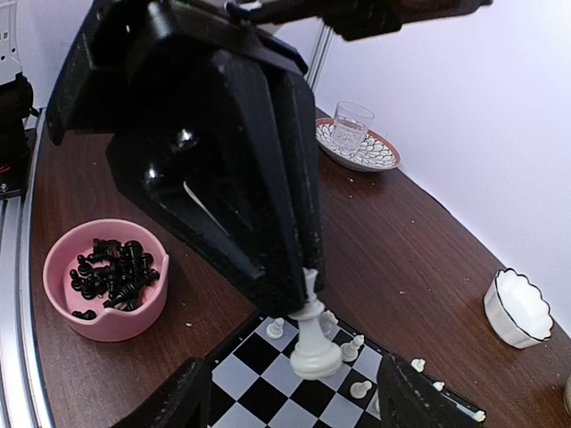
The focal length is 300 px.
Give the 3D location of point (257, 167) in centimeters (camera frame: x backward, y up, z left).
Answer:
(-7.8, 1.2, 0.9)

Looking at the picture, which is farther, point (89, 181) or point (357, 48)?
point (357, 48)

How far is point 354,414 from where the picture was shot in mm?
222

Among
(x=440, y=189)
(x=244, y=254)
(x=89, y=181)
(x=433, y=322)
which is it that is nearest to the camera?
(x=244, y=254)

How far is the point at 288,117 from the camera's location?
100 millimetres

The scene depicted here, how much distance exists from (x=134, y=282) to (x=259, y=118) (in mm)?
251

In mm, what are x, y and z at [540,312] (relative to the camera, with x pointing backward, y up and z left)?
(-359, -166, -411)

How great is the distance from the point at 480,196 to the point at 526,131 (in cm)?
16.9

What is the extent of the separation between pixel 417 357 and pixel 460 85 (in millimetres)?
532

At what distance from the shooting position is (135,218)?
34.8cm

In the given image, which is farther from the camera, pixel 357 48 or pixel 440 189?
pixel 357 48

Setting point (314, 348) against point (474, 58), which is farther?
point (474, 58)

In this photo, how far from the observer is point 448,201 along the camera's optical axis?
1.982ft

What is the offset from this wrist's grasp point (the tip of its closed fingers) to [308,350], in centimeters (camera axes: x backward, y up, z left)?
(-0.6, 0.6, -0.5)

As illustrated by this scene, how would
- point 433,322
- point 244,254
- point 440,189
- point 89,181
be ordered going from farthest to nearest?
1. point 440,189
2. point 89,181
3. point 433,322
4. point 244,254

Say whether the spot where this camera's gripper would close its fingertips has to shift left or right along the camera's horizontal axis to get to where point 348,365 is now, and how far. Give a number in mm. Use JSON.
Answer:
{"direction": "right", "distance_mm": 54}

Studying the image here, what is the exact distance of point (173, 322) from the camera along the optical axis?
10.41 inches

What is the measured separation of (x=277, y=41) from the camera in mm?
112

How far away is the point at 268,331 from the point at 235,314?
0.046 meters

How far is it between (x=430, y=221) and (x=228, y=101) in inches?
21.27

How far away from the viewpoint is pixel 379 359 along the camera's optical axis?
0.272m

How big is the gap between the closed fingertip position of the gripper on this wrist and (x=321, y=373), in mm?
12

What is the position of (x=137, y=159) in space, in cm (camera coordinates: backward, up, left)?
(-9.1, 1.7, 5.1)

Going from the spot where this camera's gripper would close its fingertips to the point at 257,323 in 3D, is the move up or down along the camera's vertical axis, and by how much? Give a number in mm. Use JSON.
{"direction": "down", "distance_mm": 51}

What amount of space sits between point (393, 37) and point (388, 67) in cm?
7.8

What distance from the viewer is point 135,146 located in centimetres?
9.0

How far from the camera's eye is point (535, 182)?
0.441 meters
